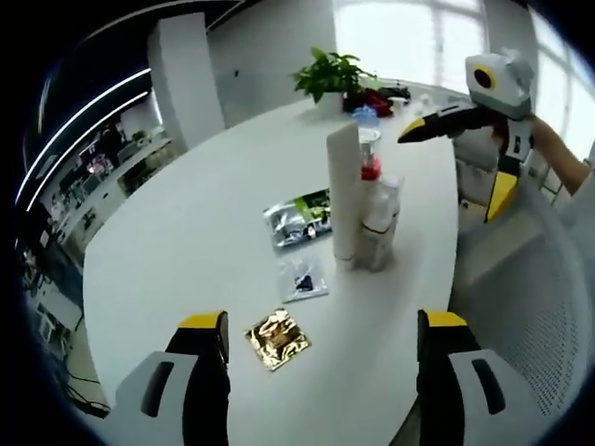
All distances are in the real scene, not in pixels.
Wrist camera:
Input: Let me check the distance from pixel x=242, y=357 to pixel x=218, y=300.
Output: 93 mm
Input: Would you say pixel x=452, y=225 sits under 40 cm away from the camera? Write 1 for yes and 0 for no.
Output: 1
